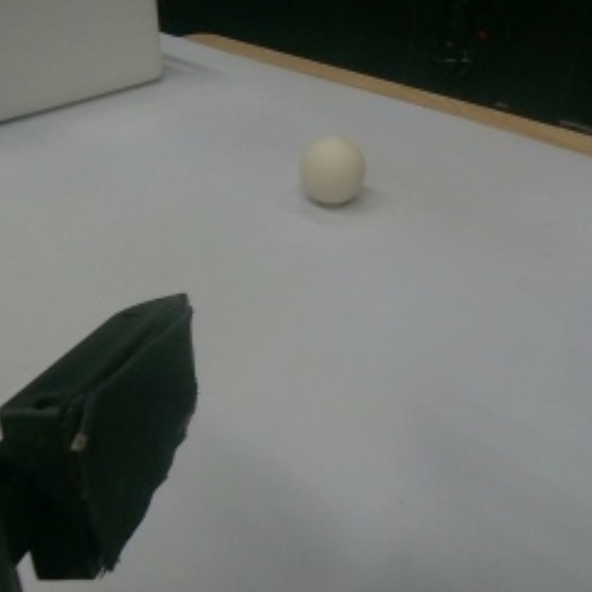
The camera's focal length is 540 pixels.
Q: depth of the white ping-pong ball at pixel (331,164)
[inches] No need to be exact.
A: 12 inches.
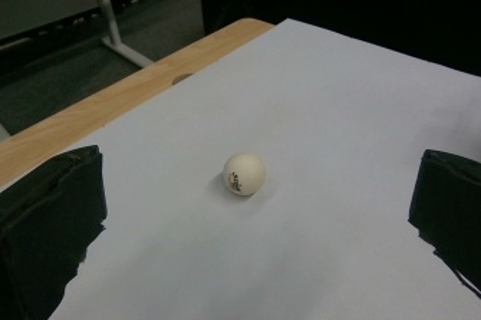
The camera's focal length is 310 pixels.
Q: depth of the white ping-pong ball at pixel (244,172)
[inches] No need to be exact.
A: 11 inches.
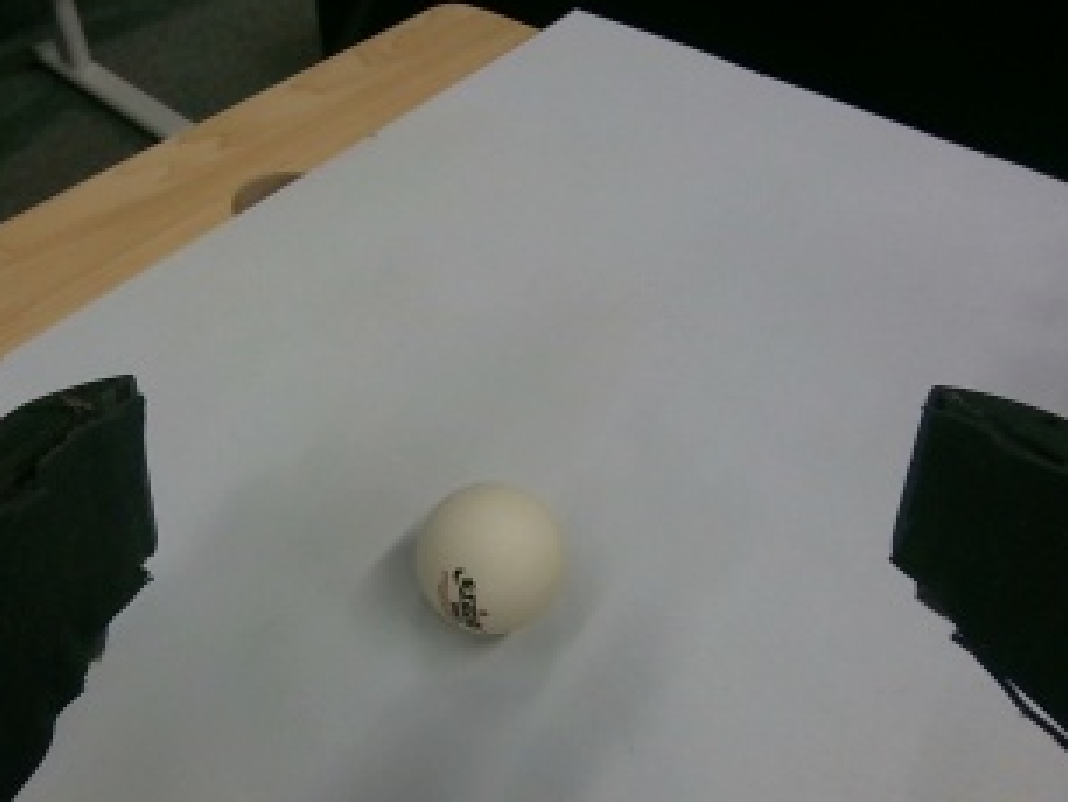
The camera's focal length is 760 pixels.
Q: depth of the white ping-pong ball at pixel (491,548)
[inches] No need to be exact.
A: 7 inches.
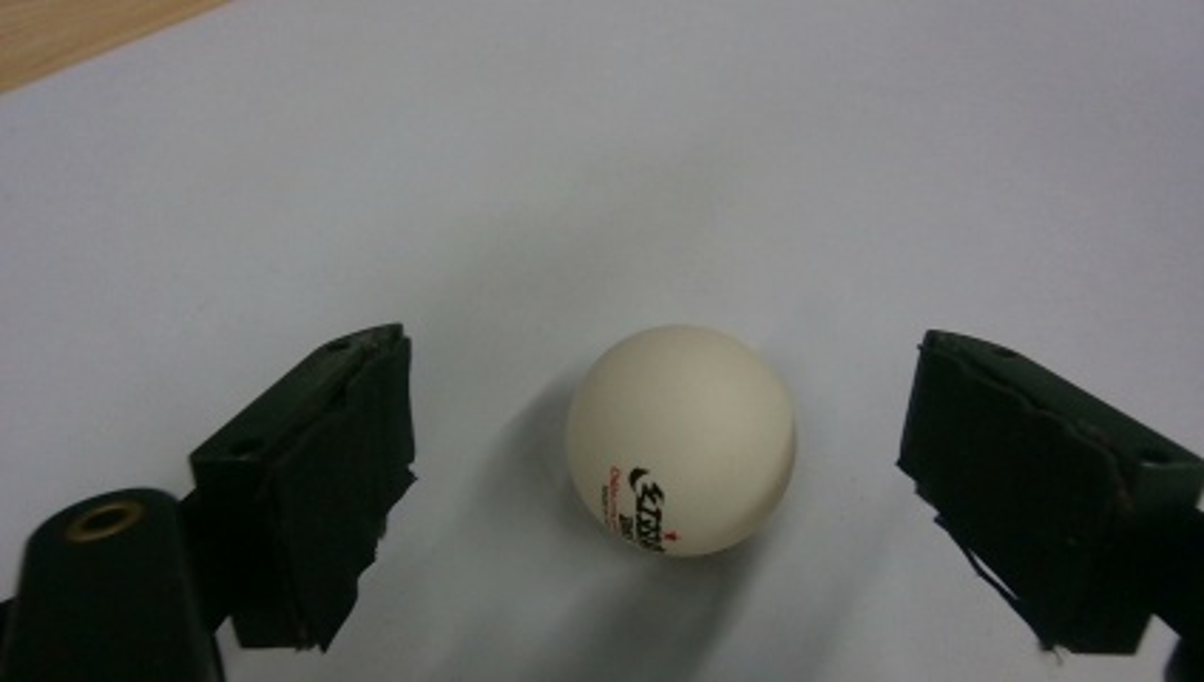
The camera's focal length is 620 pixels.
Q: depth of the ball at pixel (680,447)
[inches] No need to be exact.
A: 4 inches.
